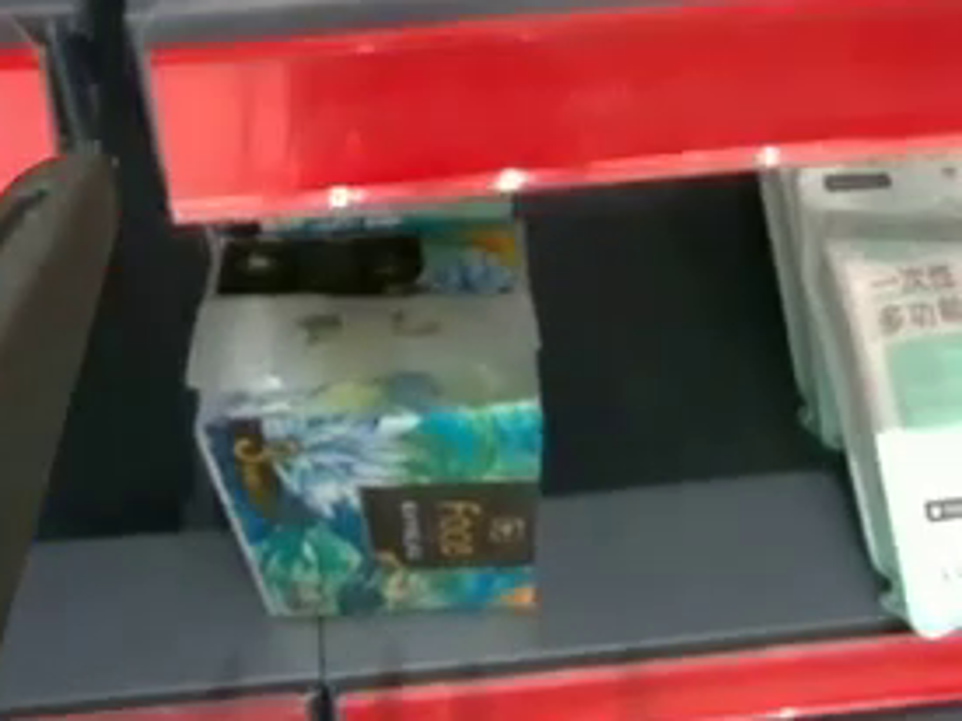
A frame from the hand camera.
Width-wise, the teal box located at (x=369, y=428) comes in at 133 mm.
Between the red shelf lip located at (x=508, y=103) and the teal box located at (x=369, y=428), the one that lies farther from the camera is the teal box.
